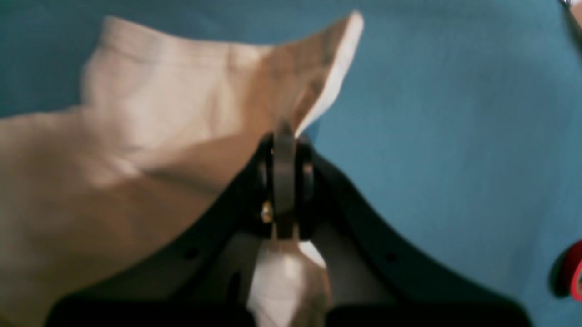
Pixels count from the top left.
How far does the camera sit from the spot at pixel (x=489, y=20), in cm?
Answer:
14.2 centimeters
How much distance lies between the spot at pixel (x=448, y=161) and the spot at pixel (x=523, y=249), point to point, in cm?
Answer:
8.7 centimeters
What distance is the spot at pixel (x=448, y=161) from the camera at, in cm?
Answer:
16.0 centimeters
